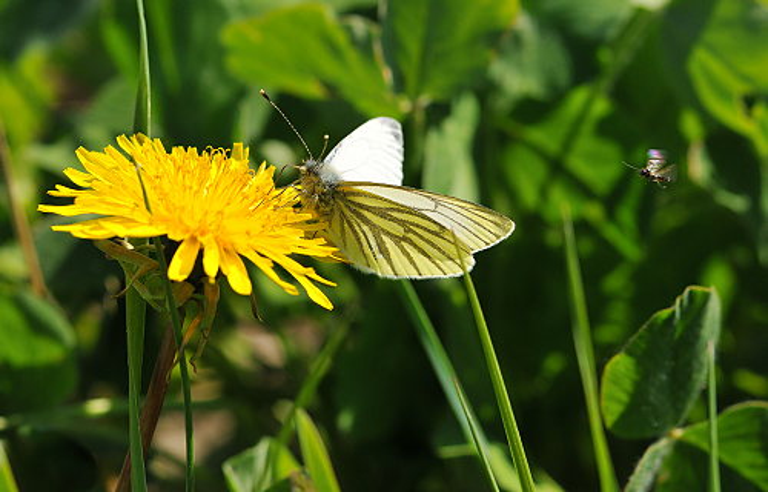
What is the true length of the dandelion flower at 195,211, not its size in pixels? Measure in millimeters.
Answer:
Roughly 36 mm.
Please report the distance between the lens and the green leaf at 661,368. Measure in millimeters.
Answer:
Roughly 216 mm.
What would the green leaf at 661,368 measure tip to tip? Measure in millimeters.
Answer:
Roughly 25 mm.
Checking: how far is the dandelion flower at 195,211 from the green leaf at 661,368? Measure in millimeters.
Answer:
Roughly 72 mm.
